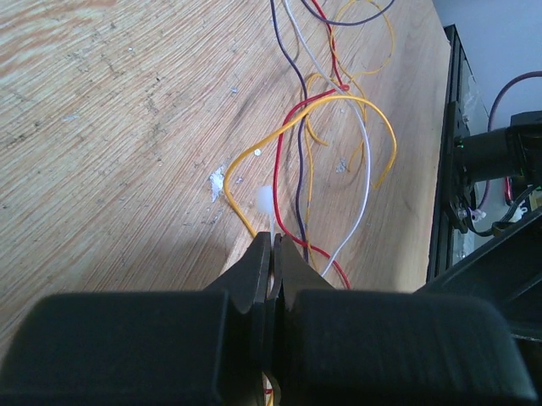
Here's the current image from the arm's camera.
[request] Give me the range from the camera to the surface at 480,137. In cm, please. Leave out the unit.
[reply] 42.8
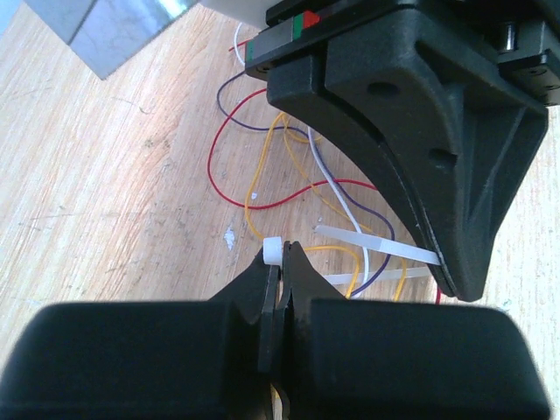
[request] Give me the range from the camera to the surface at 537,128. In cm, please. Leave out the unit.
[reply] 12.8
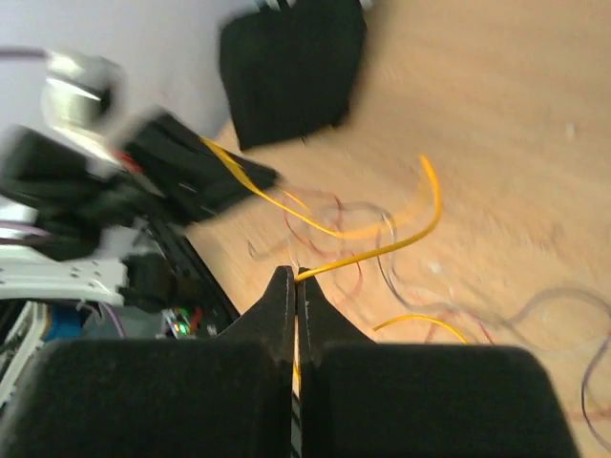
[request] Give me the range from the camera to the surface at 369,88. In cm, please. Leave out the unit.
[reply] 61.5
